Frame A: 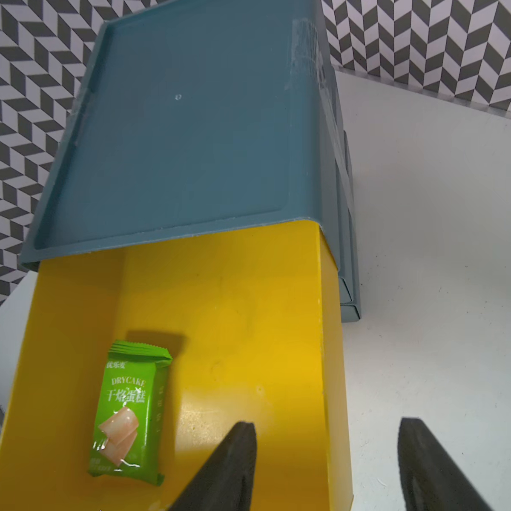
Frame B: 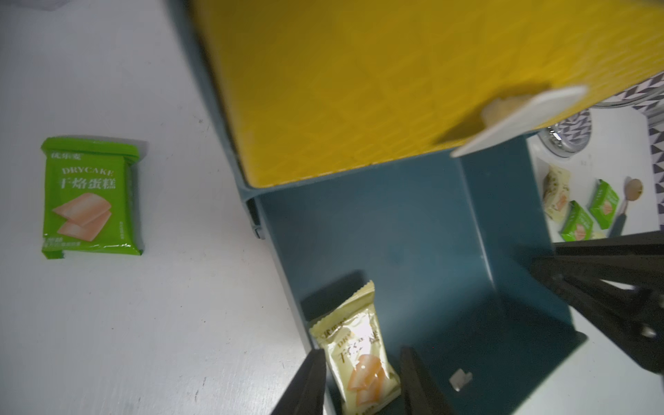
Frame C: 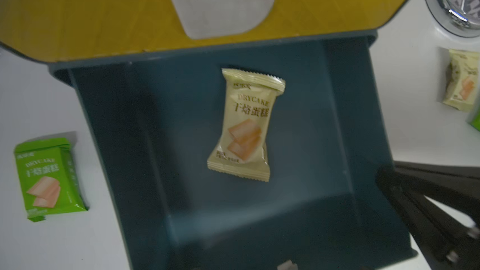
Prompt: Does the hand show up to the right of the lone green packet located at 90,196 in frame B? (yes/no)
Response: Yes.

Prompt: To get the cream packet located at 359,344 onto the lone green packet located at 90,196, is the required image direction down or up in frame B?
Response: Up.

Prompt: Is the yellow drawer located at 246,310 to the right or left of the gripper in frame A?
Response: Left.

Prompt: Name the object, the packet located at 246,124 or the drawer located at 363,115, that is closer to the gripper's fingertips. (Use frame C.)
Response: The packet.

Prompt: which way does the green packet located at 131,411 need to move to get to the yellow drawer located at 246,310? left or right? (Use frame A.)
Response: Right.

